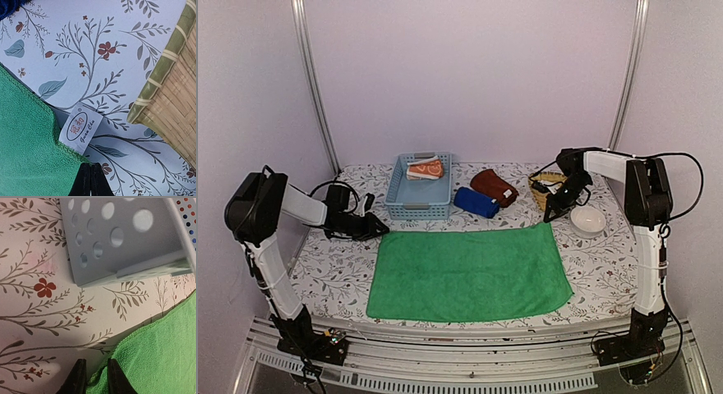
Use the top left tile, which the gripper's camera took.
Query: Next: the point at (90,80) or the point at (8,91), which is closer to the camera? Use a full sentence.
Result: In the comparison between the point at (90,80) and the point at (8,91), the closer to the camera is the point at (90,80).
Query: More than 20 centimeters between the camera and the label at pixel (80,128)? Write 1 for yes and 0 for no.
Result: 0
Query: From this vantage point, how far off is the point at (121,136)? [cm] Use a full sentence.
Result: The picture puts the point at (121,136) at a depth of 11.2 centimeters.
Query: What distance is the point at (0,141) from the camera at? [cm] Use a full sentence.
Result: The point at (0,141) appears at a camera distance of 15.7 centimeters.
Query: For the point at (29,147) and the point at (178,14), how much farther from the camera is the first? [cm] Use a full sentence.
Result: Behind the point at (178,14), at a greater camera distance, sits the point at (29,147), by 5.8 centimeters.
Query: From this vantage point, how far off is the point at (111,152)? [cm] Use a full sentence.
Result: The point at (111,152) sits 11.6 centimeters from the camera.
